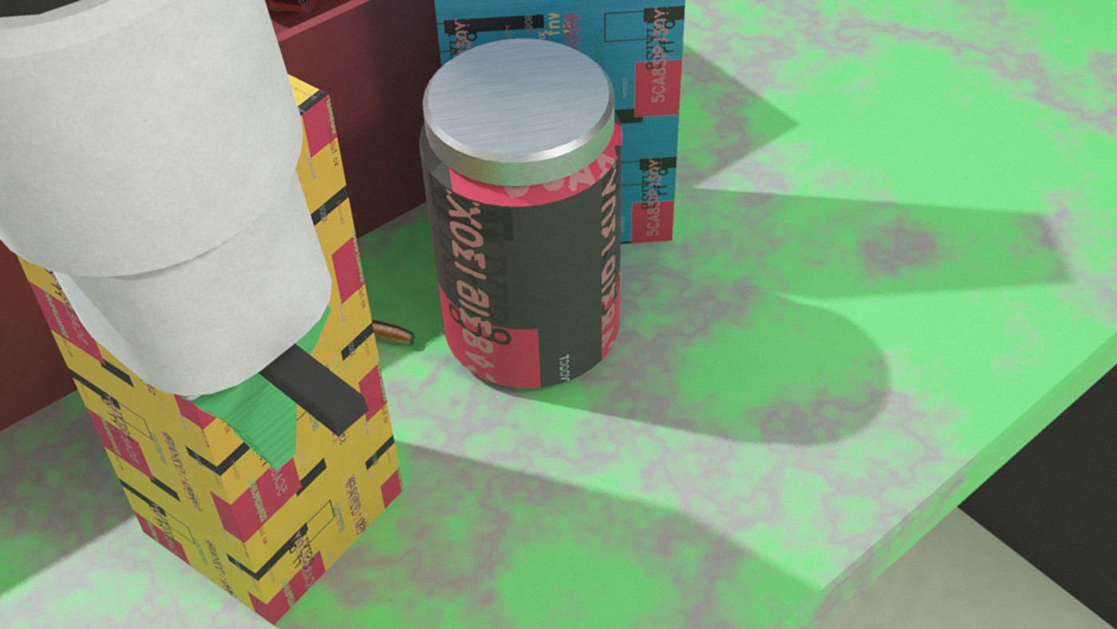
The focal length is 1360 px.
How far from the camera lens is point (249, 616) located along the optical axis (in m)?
0.500

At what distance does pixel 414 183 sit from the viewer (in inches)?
24.89

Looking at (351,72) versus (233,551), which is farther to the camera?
(351,72)

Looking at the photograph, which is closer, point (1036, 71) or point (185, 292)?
point (185, 292)

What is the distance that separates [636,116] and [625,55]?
32 millimetres

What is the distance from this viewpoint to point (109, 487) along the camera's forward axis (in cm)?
54.0

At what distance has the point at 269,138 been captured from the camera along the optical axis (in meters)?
0.245

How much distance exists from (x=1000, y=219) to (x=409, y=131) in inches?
10.76

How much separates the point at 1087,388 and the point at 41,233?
0.482 metres

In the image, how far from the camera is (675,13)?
0.530m

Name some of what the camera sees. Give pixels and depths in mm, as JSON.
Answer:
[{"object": "jar", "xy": [524, 209], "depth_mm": 485}]

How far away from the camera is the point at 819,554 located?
51.2 cm

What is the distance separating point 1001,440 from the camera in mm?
547

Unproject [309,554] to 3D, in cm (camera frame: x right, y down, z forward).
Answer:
(-9.0, 8.7, 49.5)

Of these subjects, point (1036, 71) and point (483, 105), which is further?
point (1036, 71)

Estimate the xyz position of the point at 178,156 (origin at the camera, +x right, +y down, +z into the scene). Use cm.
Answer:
(-6.4, -2.6, 22.9)

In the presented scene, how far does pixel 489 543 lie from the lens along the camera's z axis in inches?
20.41
